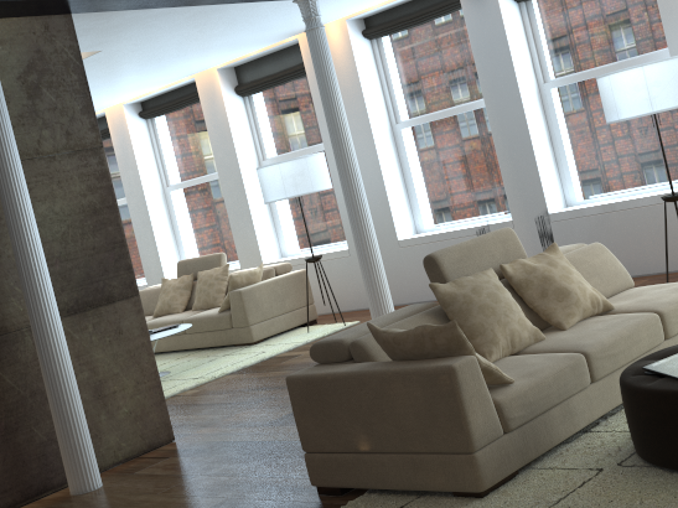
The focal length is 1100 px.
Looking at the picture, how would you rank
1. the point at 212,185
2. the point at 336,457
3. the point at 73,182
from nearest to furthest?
the point at 336,457, the point at 73,182, the point at 212,185

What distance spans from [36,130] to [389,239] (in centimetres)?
529

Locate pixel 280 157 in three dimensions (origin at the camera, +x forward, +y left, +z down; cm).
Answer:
(1267, 68, -111)

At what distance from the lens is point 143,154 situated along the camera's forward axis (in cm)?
1398

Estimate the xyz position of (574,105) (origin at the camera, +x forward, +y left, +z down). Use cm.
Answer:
(1013, -214, -135)

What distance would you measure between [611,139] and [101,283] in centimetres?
510

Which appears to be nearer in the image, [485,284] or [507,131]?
[485,284]

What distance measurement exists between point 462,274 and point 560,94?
4.82 m

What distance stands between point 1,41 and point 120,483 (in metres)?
2.80

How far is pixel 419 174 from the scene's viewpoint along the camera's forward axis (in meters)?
11.4

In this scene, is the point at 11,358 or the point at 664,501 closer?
the point at 664,501

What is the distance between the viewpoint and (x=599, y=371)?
17.5ft

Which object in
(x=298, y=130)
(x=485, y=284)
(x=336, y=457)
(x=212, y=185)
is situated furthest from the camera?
(x=212, y=185)

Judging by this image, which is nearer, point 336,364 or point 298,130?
point 336,364

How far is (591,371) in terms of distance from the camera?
5.31 meters

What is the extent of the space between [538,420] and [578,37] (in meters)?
5.87

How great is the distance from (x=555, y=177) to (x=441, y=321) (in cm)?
513

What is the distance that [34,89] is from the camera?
679 centimetres

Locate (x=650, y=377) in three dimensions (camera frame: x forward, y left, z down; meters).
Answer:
(4.59, -1.26, 0.50)

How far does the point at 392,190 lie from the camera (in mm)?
11398

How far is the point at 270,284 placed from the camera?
442 inches

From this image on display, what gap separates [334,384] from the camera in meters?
5.00

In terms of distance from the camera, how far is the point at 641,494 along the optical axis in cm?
423
